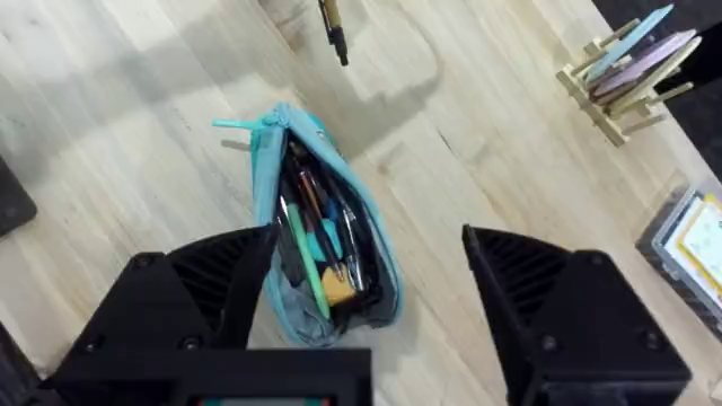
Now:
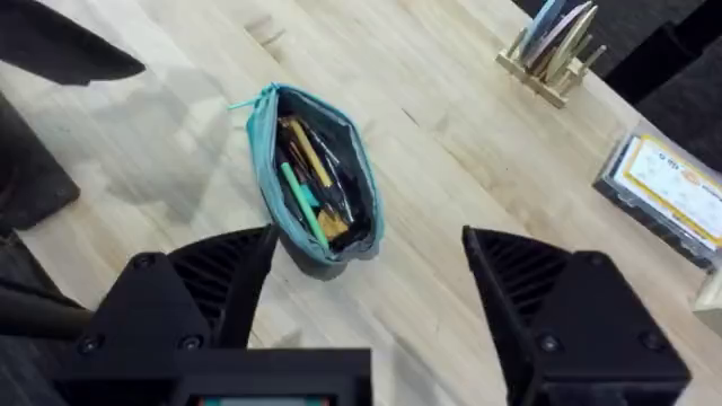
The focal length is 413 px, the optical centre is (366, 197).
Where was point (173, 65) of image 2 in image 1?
[161, 44]
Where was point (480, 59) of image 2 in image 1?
[536, 71]
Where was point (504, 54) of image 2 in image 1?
[568, 71]
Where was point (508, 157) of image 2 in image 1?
[549, 203]
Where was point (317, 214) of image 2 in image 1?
[321, 271]
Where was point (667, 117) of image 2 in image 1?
[699, 110]
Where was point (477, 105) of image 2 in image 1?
[525, 133]
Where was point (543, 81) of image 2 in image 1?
[607, 113]
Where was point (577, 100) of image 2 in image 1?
[640, 141]
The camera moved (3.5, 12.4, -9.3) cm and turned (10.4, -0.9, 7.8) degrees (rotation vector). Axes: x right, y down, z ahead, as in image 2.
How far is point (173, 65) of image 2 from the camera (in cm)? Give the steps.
Match in image 1: (161, 44)
Lens distortion: small
Without the rotation = (161, 44) rotated by (-10.4, 0.9, -7.8) degrees = (165, 152)
Parallax in y = 152 − 65 = 87 px
Pixels from centre = 152 − 197 = -45 px
Depth = (focal length × move down − pixels from centre × move ahead) / parallax = (413 × 12.4 − (-45) × (-9.3)) / 87 = (5121.2 − 418.5) / 87 = 4702.7 / 87 = 54.1 cm
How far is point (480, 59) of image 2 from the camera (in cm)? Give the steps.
Match in image 1: (536, 71)
Lens distortion: small
Without the rotation = (536, 71) rotated by (-10.4, 0.9, -7.8) degrees = (523, 128)
Parallax in y = 128 − 59 = 69 px
Pixels from centre = 128 − 197 = -69 px
Depth = (focal length × move down − pixels from centre × move ahead) / parallax = (413 × 12.4 − (-69) × (-9.3)) / 69 = (5121.2 − 641.7) / 69 = 4479.5 / 69 = 64.9 cm
